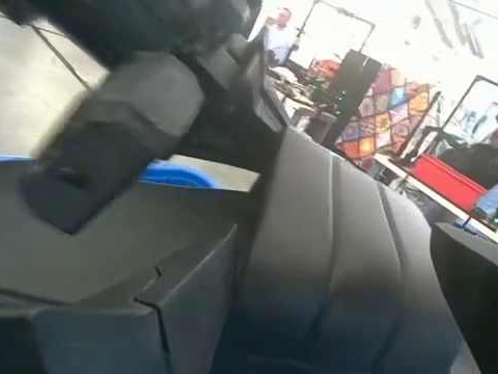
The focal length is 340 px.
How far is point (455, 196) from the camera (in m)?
2.599
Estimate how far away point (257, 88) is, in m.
0.165
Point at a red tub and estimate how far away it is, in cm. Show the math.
Pixel: (436, 175)
Endpoints: (416, 162), (476, 200)
Size in the image = √((476 − 416)² + (200 − 162)²) = 71 px
Physical size ≈ 52.9 cm
Depth = focal length × physical size ÷ size in the image = 340 × 52.9 ÷ 71 = 253.3 cm
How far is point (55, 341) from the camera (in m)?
0.044
